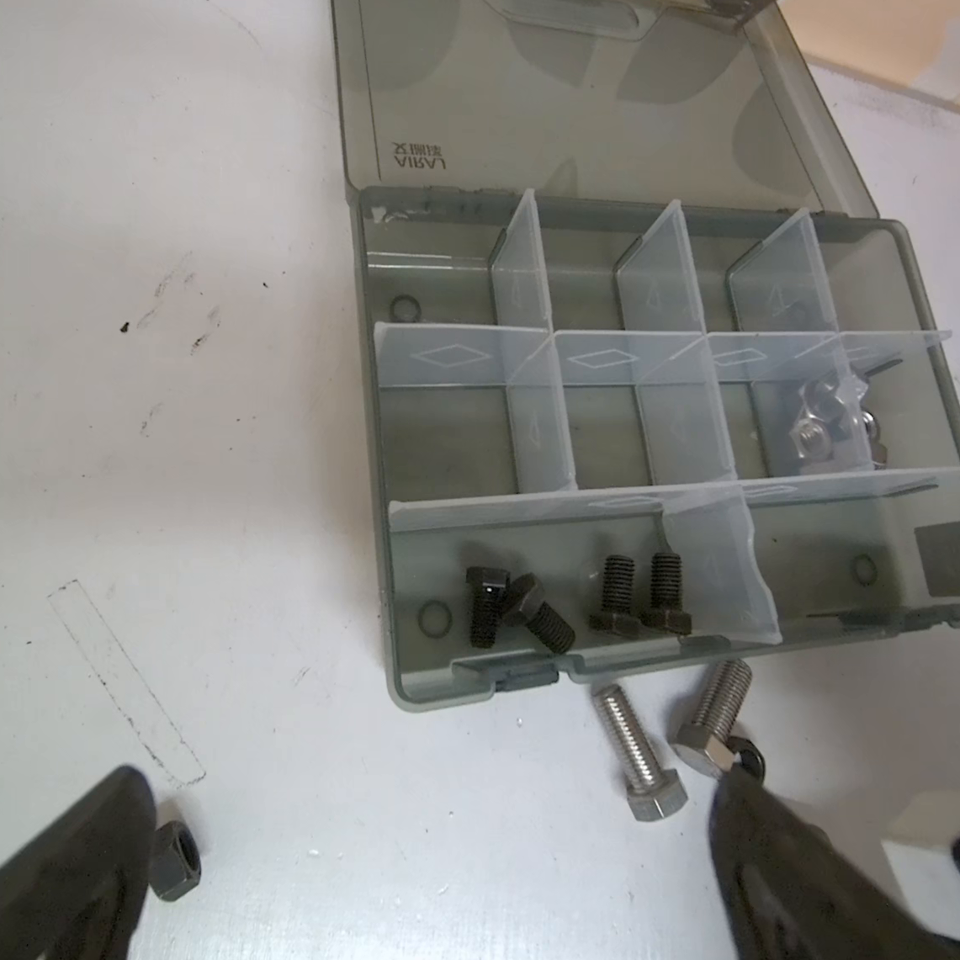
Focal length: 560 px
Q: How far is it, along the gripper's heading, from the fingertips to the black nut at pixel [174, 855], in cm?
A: ~5.9 cm.
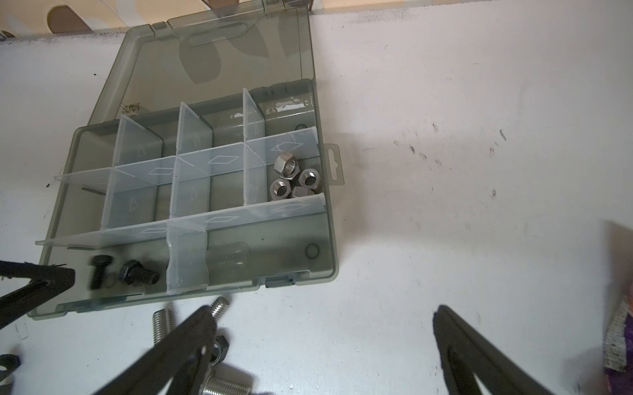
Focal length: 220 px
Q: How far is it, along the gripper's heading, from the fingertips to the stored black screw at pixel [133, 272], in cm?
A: ~11.9 cm.
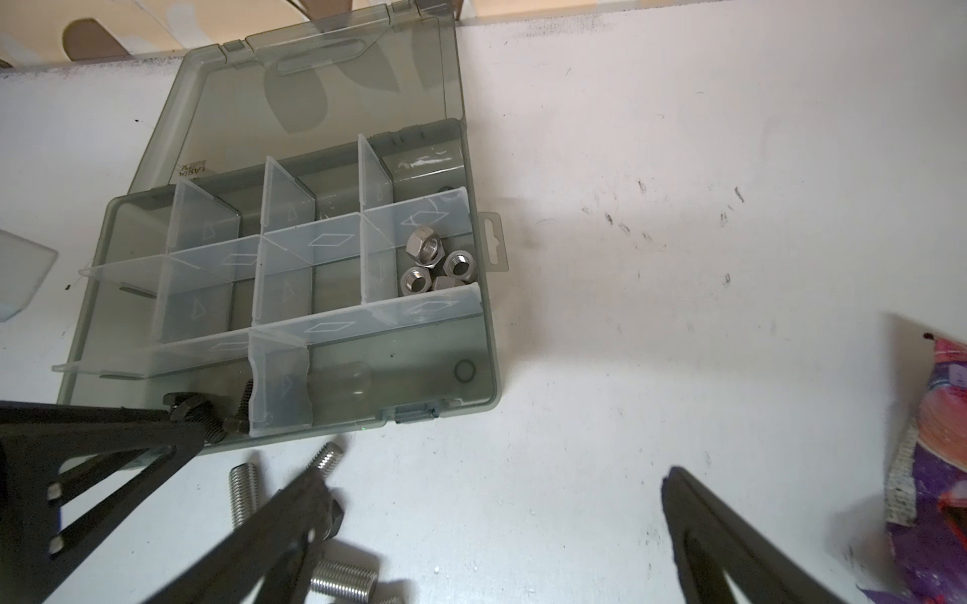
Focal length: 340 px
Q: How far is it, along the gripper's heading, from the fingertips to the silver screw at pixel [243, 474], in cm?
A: ~9.5 cm.
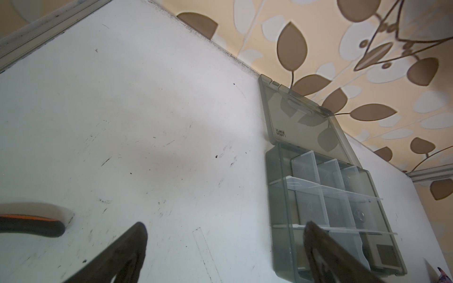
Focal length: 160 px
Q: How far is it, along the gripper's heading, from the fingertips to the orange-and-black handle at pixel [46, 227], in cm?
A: ~3.4 cm.
